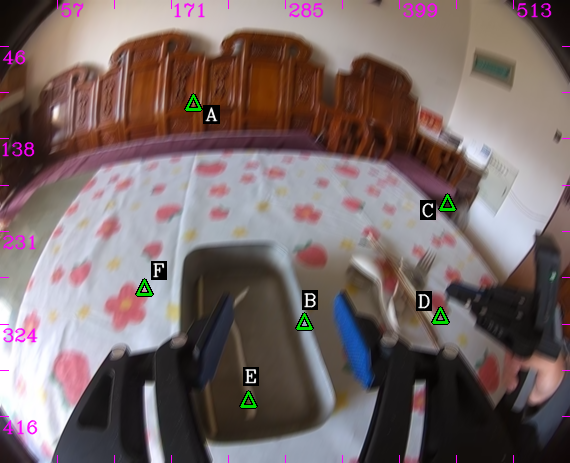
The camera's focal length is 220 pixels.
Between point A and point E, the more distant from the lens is point A.
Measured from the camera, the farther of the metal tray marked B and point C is point C.
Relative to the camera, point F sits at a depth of 24.9 cm.
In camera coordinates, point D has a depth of 27.8 cm.
